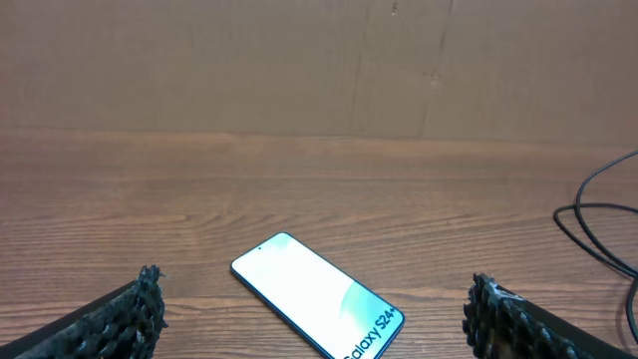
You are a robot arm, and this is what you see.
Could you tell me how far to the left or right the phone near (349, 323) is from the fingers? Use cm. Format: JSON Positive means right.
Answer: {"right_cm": 2.5}
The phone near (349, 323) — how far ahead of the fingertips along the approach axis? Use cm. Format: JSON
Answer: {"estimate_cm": 11.9}
